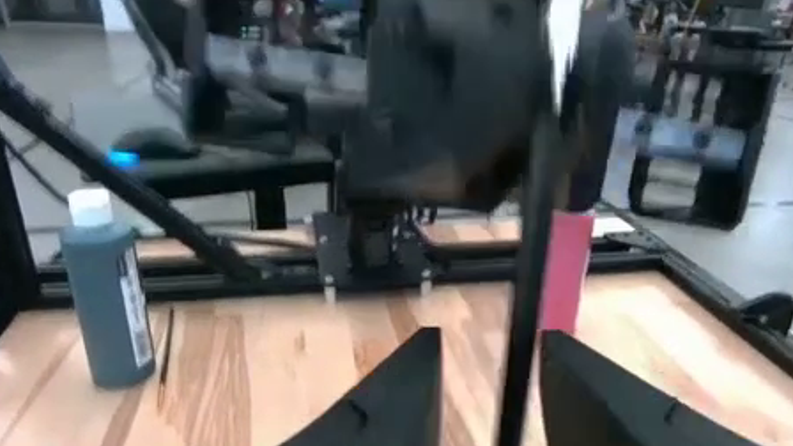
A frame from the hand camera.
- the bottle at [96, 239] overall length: 16.7 centimeters
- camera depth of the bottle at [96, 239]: 42.5 centimeters
